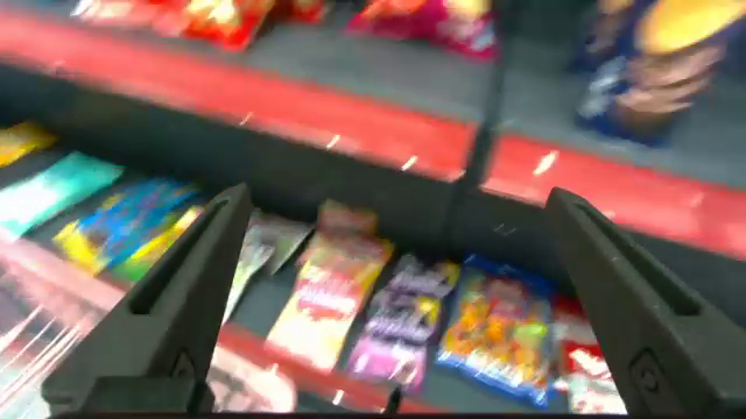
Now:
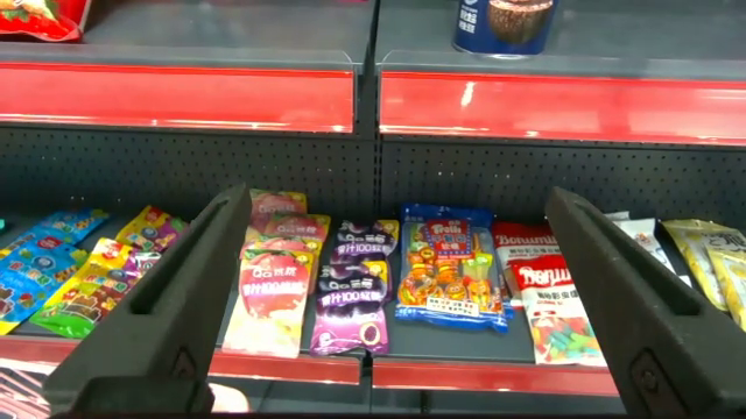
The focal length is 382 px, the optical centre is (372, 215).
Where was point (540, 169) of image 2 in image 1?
hidden
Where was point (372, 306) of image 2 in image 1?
[414, 344]
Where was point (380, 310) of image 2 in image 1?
[422, 350]
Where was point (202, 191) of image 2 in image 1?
[285, 190]
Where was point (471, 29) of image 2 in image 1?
[592, 115]
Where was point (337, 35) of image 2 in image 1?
[463, 90]
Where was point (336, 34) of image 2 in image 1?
[462, 89]
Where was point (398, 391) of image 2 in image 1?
out of view
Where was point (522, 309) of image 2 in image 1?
[566, 393]
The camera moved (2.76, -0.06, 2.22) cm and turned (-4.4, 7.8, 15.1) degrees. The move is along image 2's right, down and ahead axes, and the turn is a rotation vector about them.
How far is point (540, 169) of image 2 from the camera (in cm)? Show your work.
In image 1: hidden, so can't triangulate
Estimated depth ~ 65.3 cm
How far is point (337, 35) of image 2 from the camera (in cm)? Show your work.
In image 1: (463, 90)
Lens distortion: small
With the camera's turn undone = (463, 90) rotated by (4.4, -7.8, -15.1) degrees = (372, 46)
Shift in x = 372 - 337 = 35 px
Pixels from centre = 372 - 372 = 0 px
Depth = (focal length * move right - pixels from centre * move ahead) / shift = (382 * 2.76 - 0 * 2.22) / 35 = (1054.32 - 0) / 35 = 1054.32 / 35 = 30.1 cm
